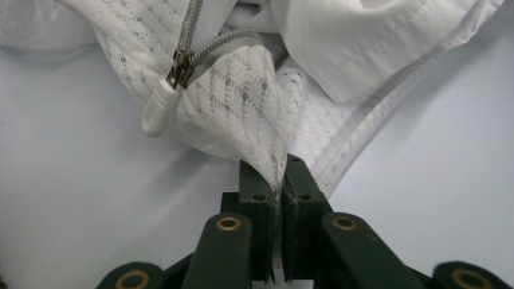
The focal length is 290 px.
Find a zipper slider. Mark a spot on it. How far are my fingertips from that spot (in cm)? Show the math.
Where the fingertips would meet: at (264, 180), depth ≈ 11.4 cm
Zipper slider: at (163, 104), depth ≈ 8.2 cm
Ahead = object depth − fingertip depth = 8.2 − 11.4 = -3.2 cm
Right of the fingertips ≈ -3.1 cm
Down from the fingertips ≈ -2.3 cm
Distance = √(ahead² + right² + down²) = √((-3.2)² + (-3.1)² + (-2.3)²) = 5.0 cm
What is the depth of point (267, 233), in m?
0.08
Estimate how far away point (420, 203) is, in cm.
11.7
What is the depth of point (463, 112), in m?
0.14
